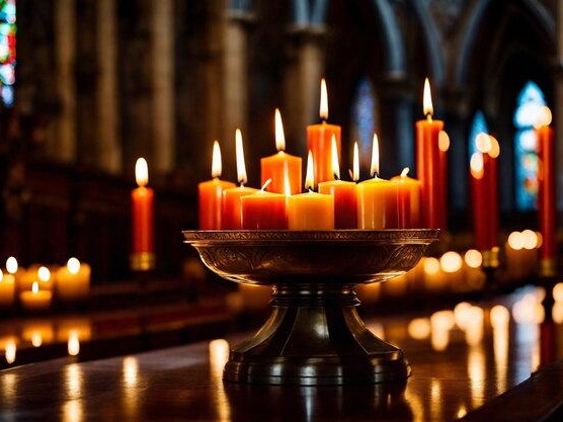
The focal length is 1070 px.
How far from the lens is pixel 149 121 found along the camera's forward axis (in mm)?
17495

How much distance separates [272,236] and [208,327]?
201cm

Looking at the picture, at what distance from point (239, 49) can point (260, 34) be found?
169 inches

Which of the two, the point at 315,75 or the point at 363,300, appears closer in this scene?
the point at 363,300

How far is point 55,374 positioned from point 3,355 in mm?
322

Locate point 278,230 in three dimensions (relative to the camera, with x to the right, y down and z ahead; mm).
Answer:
(-5, 39, 2197)

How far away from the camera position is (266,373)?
7.40 ft

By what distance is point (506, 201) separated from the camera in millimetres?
33374

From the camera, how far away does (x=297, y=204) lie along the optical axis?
225 centimetres

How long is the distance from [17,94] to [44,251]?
16.7 ft

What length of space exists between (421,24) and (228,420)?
2687 cm

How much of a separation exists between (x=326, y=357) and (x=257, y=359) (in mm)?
150

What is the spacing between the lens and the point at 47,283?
4.25 m

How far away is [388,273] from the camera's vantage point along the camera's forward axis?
2.32 m

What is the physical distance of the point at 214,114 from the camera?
63.3ft

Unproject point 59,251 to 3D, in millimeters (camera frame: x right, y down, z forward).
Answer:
(-2277, 415, 11003)

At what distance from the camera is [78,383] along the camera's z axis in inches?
91.9

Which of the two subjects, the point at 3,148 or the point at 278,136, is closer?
the point at 278,136

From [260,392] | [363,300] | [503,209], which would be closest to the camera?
[260,392]

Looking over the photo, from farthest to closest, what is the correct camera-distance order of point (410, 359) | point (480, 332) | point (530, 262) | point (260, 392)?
point (530, 262)
point (480, 332)
point (410, 359)
point (260, 392)

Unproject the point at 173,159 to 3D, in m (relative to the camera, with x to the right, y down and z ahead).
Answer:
(-1.87, -0.89, 18.60)

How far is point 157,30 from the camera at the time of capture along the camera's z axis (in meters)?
17.4

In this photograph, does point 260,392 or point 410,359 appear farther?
point 410,359
